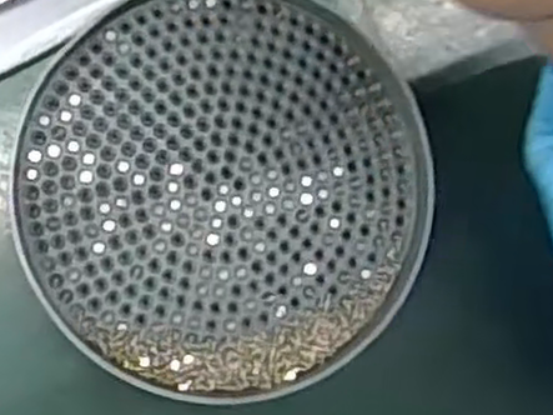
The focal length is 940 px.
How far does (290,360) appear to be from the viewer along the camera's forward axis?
0.262m

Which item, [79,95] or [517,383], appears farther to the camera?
[517,383]

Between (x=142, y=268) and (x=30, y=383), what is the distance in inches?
1.82

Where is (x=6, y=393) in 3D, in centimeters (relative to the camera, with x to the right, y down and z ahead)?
(-7.6, 5.2, 26.4)

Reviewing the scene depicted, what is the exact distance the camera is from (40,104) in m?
0.254

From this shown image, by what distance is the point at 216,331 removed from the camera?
262mm

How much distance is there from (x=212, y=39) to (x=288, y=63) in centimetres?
2.3

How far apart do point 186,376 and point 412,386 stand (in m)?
0.071

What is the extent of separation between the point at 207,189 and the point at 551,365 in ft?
0.396

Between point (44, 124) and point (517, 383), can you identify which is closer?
point (44, 124)

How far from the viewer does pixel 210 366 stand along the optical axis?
10.19 inches

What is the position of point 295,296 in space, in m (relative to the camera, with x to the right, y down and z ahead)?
(0.005, 0.025, 0.267)

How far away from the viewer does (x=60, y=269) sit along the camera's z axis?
0.255m

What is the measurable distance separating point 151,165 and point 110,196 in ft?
0.046

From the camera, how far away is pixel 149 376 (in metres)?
0.254

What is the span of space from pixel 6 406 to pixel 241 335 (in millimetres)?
69

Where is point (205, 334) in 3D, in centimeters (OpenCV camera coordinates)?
(-2.0, 3.5, 26.2)

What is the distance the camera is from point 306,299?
0.267m

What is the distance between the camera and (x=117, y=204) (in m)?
0.258

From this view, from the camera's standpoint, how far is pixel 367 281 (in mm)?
270
